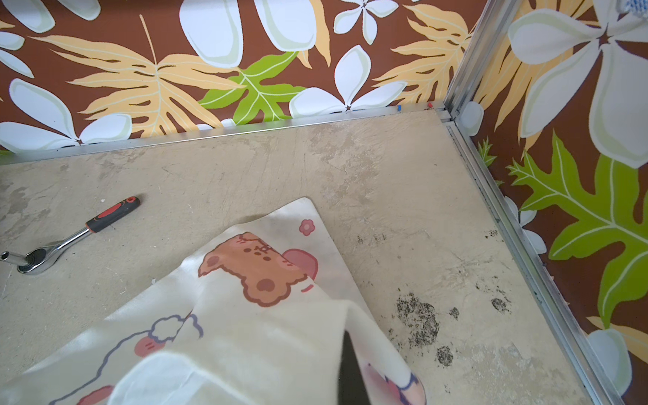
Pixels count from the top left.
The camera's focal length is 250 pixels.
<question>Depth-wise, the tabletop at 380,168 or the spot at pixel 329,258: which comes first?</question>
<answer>the spot at pixel 329,258</answer>
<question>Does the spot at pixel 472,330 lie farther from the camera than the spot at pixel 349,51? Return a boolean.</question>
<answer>false</answer>
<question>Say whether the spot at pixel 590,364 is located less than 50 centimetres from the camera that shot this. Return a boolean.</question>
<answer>true</answer>
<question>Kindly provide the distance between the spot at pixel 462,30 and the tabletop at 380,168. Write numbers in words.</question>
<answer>twenty-six centimetres</answer>
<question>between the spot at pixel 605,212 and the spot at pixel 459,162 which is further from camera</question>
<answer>the spot at pixel 459,162</answer>
